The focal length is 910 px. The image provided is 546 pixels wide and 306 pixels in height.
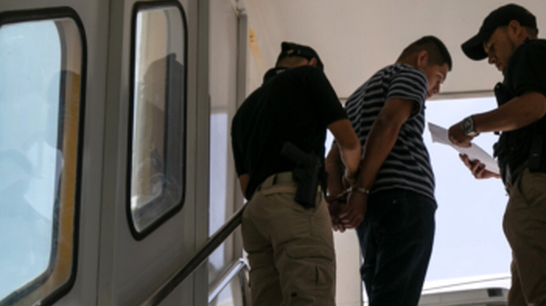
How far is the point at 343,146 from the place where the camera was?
3.94 meters

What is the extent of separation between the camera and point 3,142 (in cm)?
262

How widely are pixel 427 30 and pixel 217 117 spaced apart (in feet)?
6.75

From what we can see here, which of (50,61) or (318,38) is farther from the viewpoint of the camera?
(318,38)

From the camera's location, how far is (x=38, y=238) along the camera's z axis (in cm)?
278

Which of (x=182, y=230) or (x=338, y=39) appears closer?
(x=182, y=230)

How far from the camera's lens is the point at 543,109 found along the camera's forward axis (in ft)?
11.6

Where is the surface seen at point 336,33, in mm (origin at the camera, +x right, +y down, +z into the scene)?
(423, -783, 6019)

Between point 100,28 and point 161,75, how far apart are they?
0.59 meters

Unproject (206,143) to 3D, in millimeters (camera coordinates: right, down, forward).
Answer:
(-289, -39, 4106)

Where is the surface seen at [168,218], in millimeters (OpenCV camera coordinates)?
(-415, 266, 3754)

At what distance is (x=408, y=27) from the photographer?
19.5 ft

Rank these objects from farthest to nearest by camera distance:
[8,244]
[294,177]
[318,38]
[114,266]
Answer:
[318,38], [294,177], [114,266], [8,244]

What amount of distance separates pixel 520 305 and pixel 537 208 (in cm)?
56

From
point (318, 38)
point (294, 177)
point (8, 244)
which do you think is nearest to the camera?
point (8, 244)

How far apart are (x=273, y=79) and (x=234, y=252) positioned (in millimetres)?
1096

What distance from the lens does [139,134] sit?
3597 mm

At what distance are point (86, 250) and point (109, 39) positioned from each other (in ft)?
2.51

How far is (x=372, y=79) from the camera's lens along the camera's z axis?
15.0ft

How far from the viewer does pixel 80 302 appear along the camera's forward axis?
2923 mm

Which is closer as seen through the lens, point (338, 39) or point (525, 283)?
point (525, 283)

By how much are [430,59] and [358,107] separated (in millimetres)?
434

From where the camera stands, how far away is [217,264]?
437 cm
